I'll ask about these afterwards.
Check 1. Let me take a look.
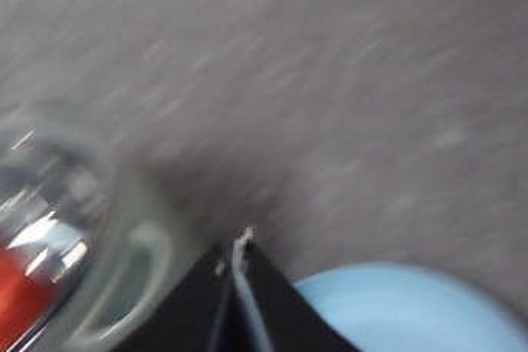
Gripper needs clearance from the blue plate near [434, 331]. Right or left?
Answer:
Left
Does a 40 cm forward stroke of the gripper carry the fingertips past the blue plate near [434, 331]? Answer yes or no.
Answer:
Yes
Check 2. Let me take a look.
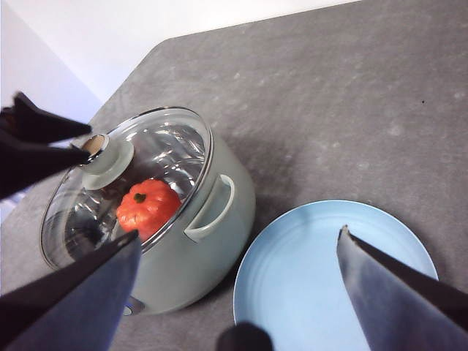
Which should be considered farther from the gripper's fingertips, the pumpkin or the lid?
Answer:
The lid
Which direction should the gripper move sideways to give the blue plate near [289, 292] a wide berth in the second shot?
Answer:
Left
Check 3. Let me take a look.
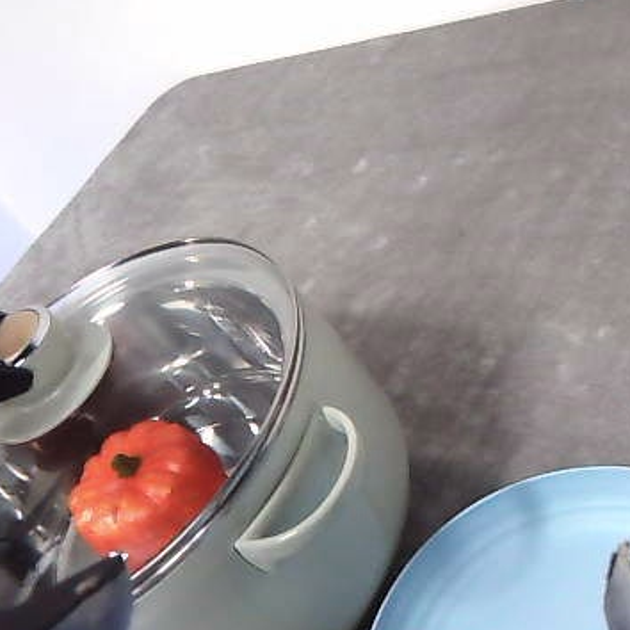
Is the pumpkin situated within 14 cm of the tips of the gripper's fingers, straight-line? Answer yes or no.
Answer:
No
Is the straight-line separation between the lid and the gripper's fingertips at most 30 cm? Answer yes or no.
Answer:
No
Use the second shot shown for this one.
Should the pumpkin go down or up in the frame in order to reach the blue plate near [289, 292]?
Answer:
Down
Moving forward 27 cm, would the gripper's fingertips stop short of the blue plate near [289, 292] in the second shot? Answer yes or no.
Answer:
No
